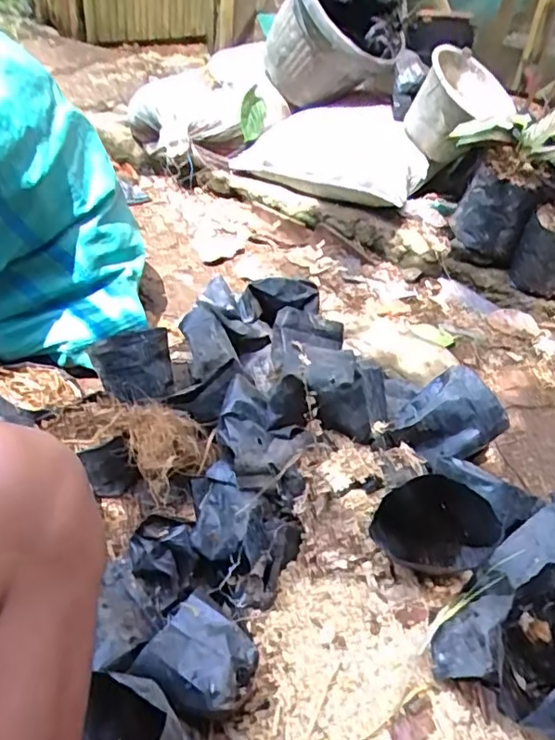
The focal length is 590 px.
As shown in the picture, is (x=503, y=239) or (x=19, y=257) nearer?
(x=19, y=257)

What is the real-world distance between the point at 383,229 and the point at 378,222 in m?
0.02

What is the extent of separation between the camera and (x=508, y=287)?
125.8cm

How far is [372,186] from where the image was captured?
1.35m

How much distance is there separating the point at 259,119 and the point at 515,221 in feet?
2.25

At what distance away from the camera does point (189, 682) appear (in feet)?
1.91

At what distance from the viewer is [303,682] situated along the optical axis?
602 mm

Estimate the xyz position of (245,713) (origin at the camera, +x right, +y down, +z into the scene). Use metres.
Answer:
(-0.035, 0.371, 0.634)

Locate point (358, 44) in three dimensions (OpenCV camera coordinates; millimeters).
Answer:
(184, -736, 1331)

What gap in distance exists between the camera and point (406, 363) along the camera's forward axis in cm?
107.2

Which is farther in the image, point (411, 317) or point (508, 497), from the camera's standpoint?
point (411, 317)

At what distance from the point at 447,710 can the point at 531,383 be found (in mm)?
748

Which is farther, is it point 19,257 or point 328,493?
point 19,257

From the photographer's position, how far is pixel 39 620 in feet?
1.19

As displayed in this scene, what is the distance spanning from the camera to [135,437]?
0.75 meters

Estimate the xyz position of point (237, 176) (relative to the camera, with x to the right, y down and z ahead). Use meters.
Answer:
(-0.106, -0.506, 1.539)

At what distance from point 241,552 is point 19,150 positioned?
0.63 meters

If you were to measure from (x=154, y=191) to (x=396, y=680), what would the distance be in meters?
1.45

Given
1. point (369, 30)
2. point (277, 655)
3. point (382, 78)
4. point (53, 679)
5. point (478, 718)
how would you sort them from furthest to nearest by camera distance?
point (382, 78) > point (369, 30) > point (277, 655) > point (478, 718) > point (53, 679)

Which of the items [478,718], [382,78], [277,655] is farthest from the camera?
[382,78]

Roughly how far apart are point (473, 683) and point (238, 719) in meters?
0.25

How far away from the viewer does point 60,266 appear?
2.998ft

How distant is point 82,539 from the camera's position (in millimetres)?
380
